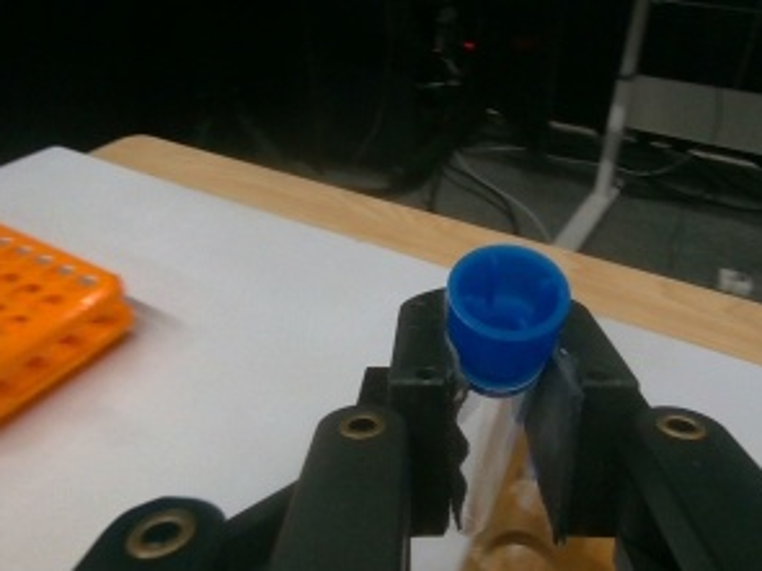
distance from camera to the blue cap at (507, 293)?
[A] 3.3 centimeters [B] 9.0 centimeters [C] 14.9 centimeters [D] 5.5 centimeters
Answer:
[B] 9.0 centimeters
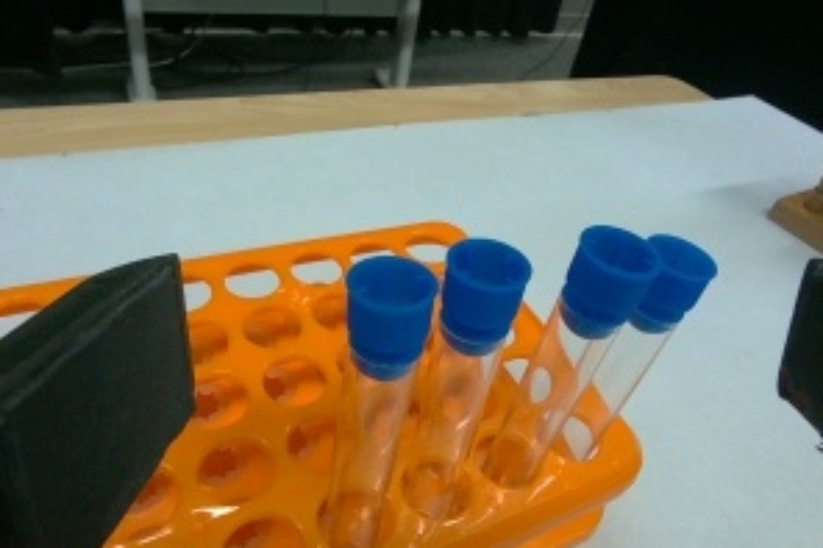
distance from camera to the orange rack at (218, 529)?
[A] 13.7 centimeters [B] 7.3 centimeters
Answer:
[A] 13.7 centimeters
